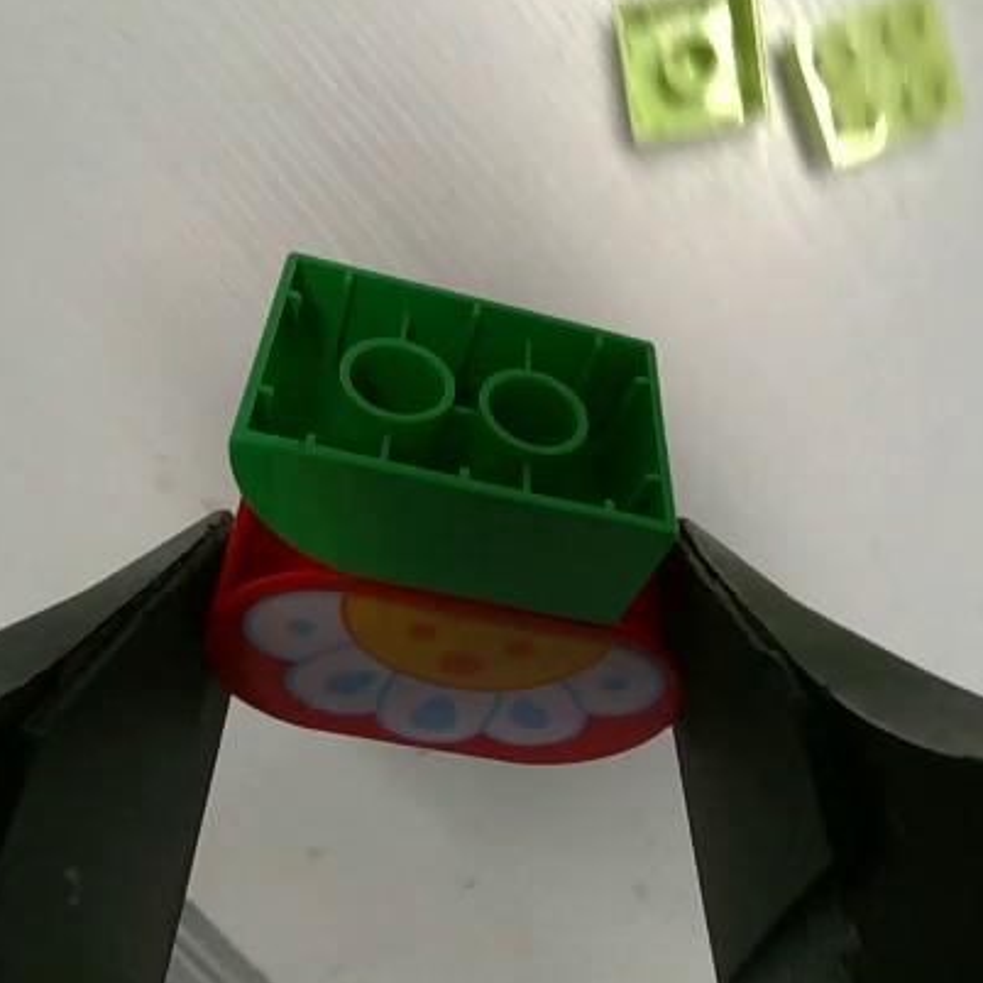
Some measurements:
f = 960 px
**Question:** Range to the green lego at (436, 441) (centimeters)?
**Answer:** 10.6 cm

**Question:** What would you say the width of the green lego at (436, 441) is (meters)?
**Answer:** 0.046 m

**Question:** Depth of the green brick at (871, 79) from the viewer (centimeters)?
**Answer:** 21.7 cm

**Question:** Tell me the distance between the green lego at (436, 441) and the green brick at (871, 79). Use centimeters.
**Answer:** 16.6 cm

